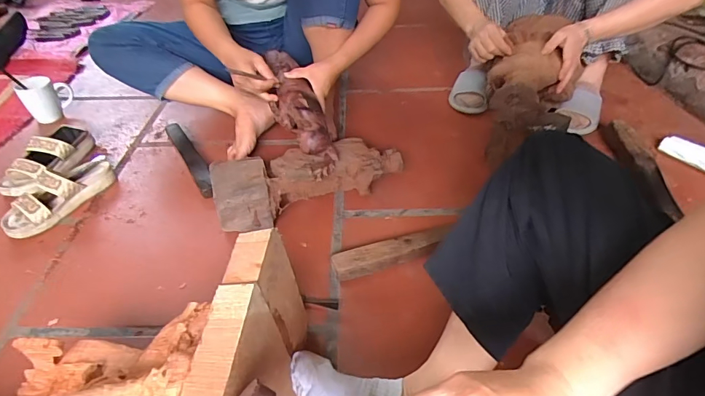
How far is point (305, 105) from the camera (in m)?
0.825
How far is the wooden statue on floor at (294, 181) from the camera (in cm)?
83.2
